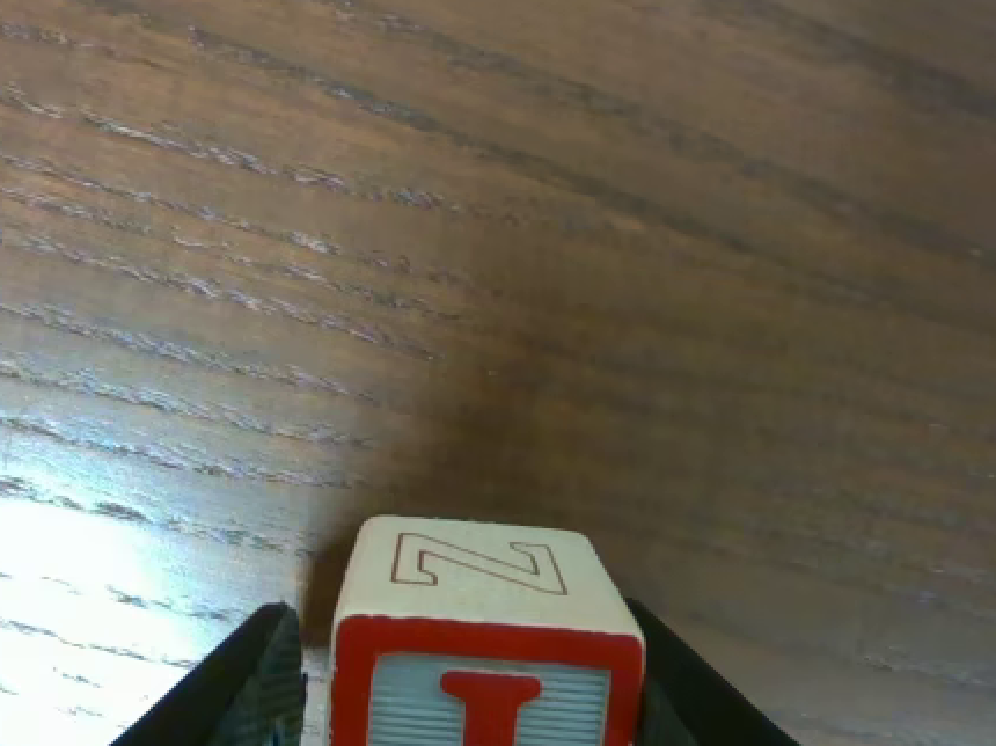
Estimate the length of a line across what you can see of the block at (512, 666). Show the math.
Physical size: about 3.1 cm
Endpoints: (331, 658), (643, 673)
Size in the image = sqrt((643 - 331)^2 + (673 - 658)^2) = 312 px
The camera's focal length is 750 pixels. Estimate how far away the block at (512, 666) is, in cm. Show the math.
Distance from the camera = focal length * physical size / size in the image = 750 * 3.1 / 312 = 7.5 cm
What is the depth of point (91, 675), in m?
0.103
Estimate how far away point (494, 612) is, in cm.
7.5
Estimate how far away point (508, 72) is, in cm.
9.3
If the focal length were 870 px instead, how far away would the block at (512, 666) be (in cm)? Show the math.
Distance from the camera = focal length * physical size / size in the image = 870 * 3.1 / 312 = 8.6 cm
